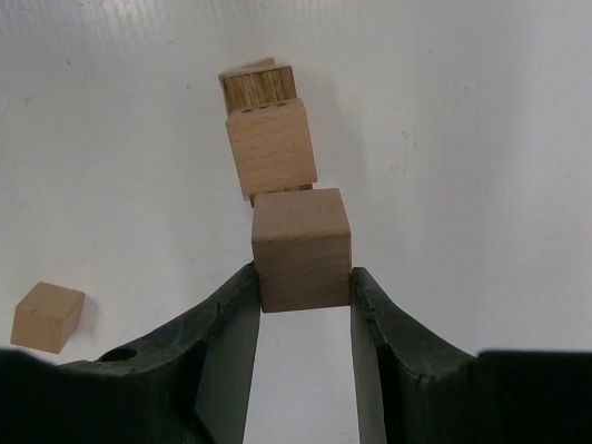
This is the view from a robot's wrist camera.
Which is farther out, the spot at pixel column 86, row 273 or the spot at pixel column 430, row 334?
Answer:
The spot at pixel column 86, row 273.
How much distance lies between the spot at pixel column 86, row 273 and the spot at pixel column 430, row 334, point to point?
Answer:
27.1 centimetres.
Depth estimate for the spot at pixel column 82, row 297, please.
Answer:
30.4 centimetres.
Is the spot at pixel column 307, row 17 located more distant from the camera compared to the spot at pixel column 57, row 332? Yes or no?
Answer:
No.
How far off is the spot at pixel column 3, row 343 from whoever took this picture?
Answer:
31.8 centimetres.
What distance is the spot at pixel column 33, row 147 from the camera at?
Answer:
26.5 centimetres.
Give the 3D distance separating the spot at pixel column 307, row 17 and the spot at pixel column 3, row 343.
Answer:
30.1 centimetres.
